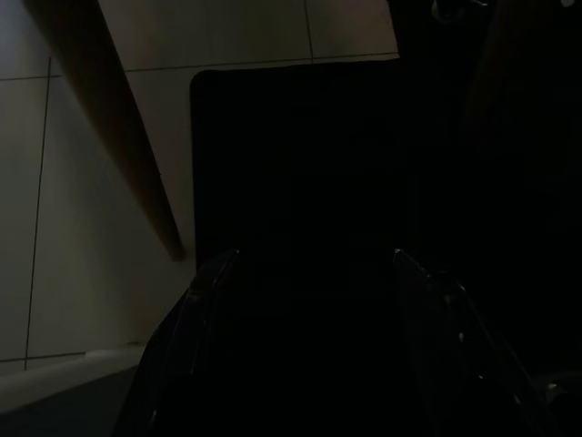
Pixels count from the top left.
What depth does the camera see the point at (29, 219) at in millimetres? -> It's 793 millimetres away.
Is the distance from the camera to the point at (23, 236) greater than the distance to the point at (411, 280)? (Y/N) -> Y.
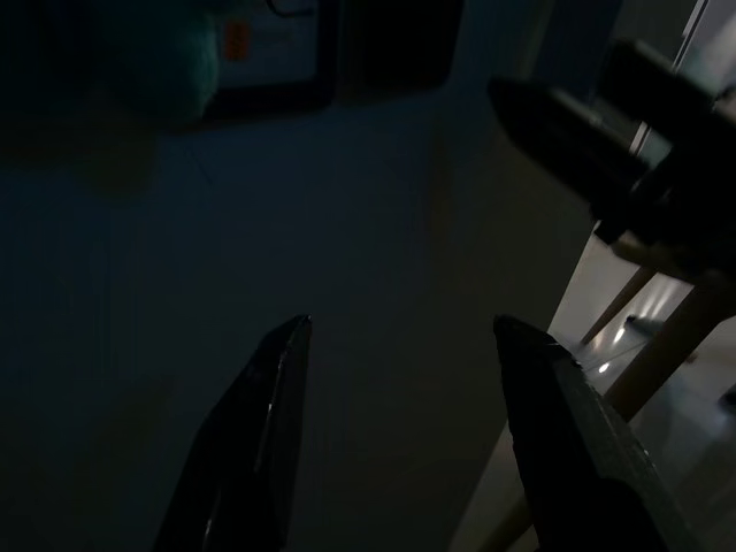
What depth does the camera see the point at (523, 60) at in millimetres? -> It's 243 millimetres away.
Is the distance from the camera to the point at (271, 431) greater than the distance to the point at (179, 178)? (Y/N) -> N.
